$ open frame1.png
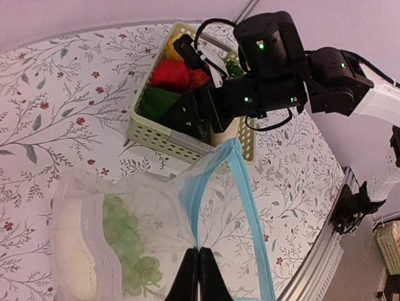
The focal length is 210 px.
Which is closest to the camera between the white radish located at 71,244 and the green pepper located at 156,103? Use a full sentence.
Measured from the camera, the closer of the white radish located at 71,244 and the green pepper located at 156,103 is the white radish.
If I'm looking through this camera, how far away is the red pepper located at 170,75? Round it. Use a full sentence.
Seen from the camera, the red pepper located at 170,75 lies at a depth of 36cm.
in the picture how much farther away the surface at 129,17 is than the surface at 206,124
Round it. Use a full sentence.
The additional distance from the camera to the surface at 129,17, beyond the surface at 206,124, is 16cm.
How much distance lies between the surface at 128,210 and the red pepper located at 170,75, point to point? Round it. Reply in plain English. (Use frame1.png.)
Straight-line distance, the surface at 128,210 to the red pepper located at 170,75: 23cm.
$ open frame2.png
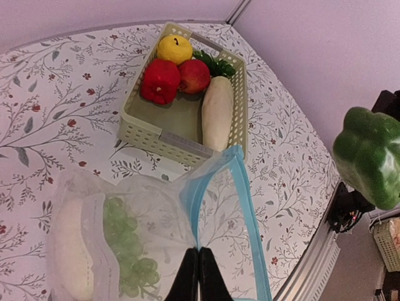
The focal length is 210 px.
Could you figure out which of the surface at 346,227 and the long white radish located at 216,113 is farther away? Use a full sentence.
Ranking the surface at 346,227 and the long white radish located at 216,113 by depth, the farther comes out as the surface at 346,227.
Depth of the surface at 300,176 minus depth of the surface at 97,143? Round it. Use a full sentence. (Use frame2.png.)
Relative to the camera, the surface at 300,176 is deeper than the surface at 97,143 by 20cm.
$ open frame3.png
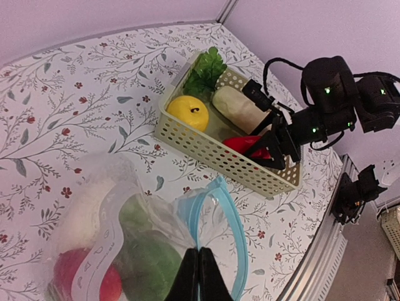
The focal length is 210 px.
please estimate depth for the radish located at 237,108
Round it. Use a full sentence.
The distance between the lens and the radish located at 237,108 is 43cm.
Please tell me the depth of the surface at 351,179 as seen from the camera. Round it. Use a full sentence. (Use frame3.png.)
The surface at 351,179 appears at a camera distance of 61cm.
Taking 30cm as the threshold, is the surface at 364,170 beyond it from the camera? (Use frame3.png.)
Yes
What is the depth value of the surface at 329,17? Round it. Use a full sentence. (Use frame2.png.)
From where the picture was taken, the surface at 329,17 is about 52cm away.
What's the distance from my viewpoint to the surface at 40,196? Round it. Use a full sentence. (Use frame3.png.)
The photo places the surface at 40,196 at a depth of 25cm.
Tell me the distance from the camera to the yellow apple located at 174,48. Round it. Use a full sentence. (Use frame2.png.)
The range from the camera to the yellow apple located at 174,48 is 41cm.
